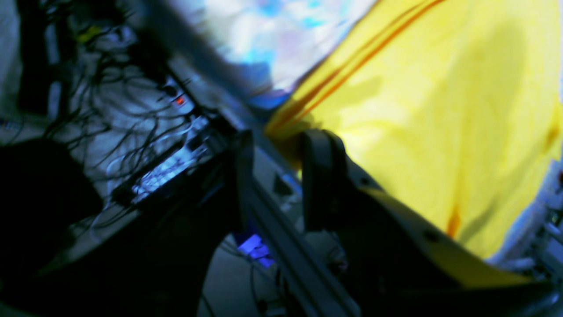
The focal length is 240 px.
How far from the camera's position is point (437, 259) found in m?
0.05

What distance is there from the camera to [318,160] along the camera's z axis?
9.2 cm

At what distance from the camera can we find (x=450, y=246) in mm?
57

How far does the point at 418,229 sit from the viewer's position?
62 millimetres

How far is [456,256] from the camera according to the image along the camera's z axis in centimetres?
5.4
